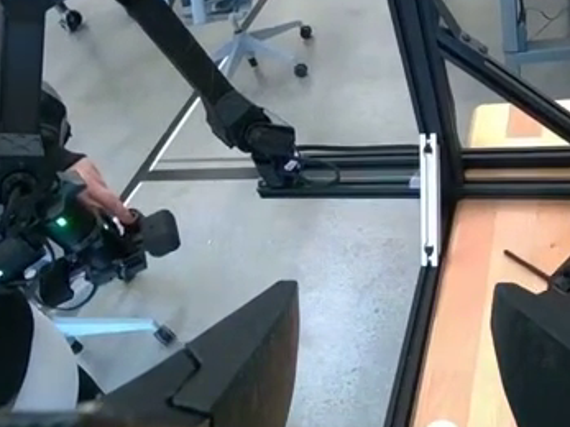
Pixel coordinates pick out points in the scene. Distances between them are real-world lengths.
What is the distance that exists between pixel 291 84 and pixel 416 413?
2.315 m

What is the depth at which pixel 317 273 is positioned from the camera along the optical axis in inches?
69.70

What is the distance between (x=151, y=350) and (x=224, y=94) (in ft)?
4.267

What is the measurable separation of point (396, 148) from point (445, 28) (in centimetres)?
25.9

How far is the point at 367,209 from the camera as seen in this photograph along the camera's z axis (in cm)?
188.9

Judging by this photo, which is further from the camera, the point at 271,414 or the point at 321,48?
the point at 321,48

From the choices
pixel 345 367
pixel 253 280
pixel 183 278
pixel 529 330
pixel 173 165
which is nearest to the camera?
pixel 529 330

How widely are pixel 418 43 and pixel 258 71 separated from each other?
244.6cm

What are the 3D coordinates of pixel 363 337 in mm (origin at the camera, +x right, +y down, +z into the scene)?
(233, 361, 1539)

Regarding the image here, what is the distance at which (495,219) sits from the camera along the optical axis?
615mm

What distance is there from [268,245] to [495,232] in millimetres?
1379

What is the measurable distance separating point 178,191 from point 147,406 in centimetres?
235.7

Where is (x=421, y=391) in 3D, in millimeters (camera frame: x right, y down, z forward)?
(135, 175, 511)

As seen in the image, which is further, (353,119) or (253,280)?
(353,119)

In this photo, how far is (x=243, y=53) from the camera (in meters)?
2.860

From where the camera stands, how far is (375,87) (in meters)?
2.382

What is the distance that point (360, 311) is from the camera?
5.266ft

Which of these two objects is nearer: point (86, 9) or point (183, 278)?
point (183, 278)

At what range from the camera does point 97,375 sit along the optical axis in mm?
1811

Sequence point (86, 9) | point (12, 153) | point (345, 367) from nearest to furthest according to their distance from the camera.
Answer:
point (12, 153)
point (345, 367)
point (86, 9)

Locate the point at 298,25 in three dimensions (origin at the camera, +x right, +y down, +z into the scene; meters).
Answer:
(0.081, -1.038, 2.951)

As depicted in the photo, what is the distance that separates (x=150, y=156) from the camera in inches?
104.55

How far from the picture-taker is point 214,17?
2554 mm
